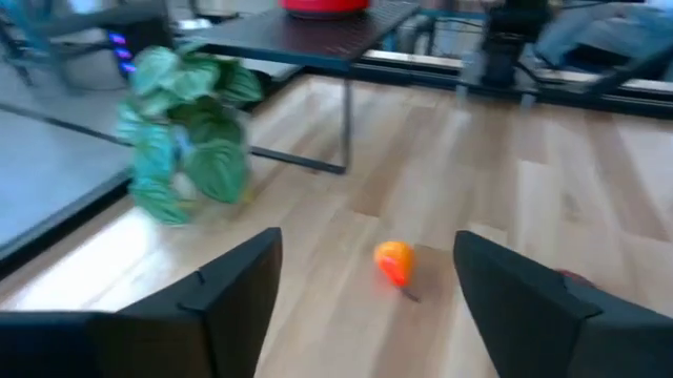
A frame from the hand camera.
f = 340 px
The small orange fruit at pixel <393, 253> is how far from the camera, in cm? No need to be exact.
28 cm.
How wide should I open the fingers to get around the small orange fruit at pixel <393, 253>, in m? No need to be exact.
0.03 m.
